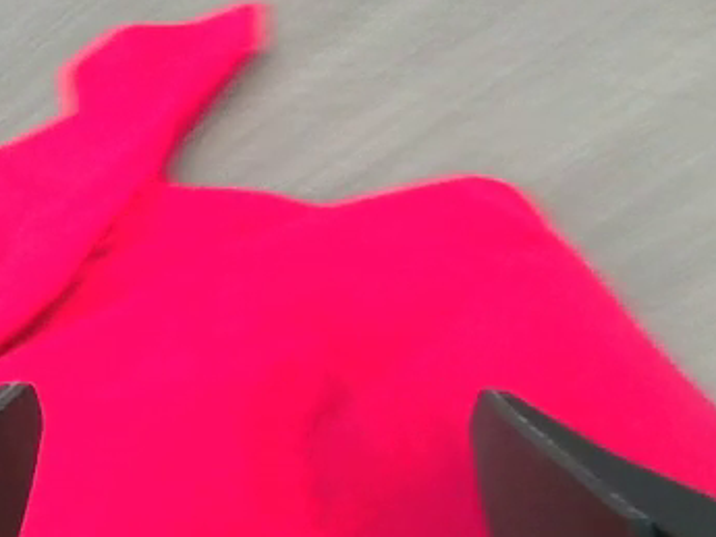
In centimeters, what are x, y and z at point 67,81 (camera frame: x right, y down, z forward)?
(-14.5, -9.3, 39.6)

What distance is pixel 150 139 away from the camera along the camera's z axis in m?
0.341

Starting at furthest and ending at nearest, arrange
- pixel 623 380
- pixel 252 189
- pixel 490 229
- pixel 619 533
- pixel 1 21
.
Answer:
1. pixel 1 21
2. pixel 252 189
3. pixel 490 229
4. pixel 623 380
5. pixel 619 533

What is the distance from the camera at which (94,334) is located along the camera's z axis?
325mm

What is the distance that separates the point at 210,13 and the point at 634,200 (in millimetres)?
209

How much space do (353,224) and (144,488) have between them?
0.427 feet

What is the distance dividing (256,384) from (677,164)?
169mm

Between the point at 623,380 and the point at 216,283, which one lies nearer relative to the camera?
the point at 623,380

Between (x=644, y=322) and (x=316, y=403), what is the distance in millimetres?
115

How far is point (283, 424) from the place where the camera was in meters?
0.284

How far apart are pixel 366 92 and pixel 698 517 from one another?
0.275m

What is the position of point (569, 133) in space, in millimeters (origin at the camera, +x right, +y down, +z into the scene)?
(78, -50, 316)

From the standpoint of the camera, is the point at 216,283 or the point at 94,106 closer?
the point at 216,283

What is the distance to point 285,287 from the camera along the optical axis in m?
0.313

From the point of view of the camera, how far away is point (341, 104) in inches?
13.70

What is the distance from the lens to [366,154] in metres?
0.337

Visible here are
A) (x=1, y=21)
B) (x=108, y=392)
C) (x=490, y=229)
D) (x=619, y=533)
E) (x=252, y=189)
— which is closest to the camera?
(x=619, y=533)

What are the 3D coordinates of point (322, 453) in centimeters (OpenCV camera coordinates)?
(-1.2, 6.1, 26.6)

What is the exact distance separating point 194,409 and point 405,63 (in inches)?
6.54

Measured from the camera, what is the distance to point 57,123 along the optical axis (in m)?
0.364

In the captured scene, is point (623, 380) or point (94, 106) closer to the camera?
point (623, 380)

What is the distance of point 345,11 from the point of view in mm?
362

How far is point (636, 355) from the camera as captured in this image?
24.3 centimetres
